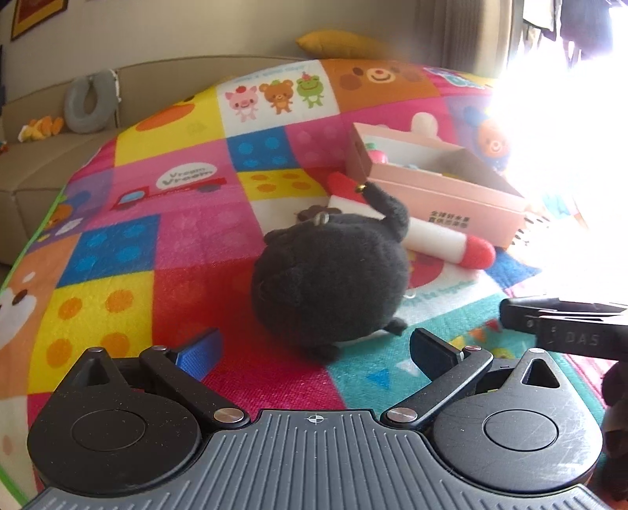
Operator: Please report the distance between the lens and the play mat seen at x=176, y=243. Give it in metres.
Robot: 0.237 m
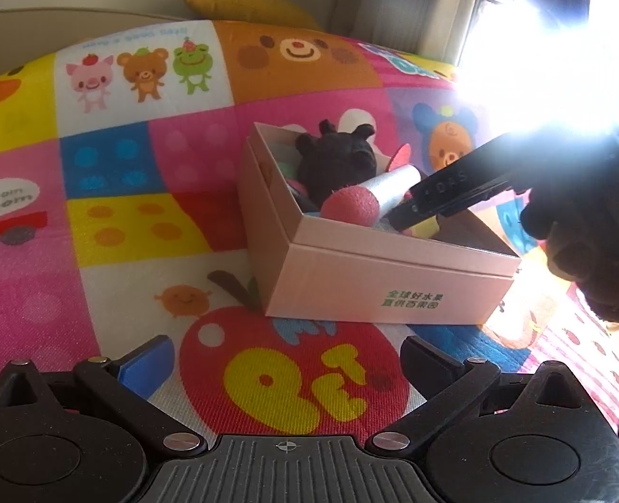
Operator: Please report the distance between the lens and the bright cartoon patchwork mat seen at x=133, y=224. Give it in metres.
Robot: 0.244 m
